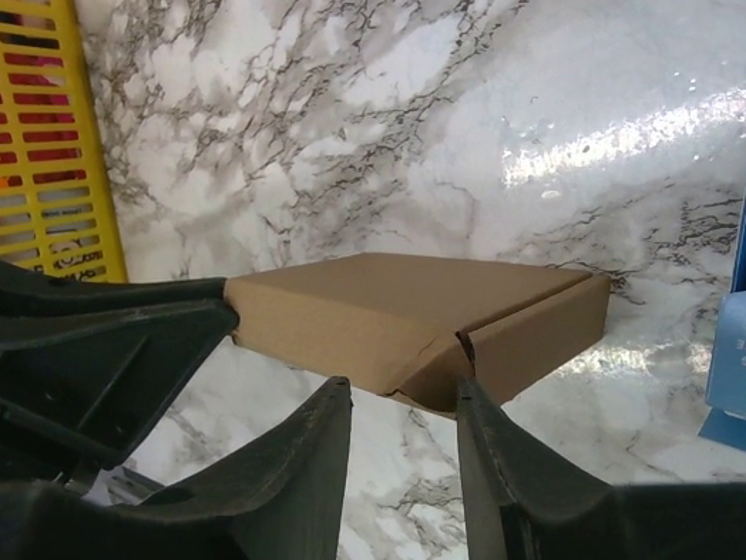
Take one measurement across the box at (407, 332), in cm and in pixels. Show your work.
Physical size ≈ 13.4 cm
Opposite edges: (241, 319), (586, 347)
Apparent size = √((586 - 241)² + (347 - 319)²) = 346 px
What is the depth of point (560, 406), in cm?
23.4
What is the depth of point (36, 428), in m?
0.222
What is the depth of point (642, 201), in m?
0.191
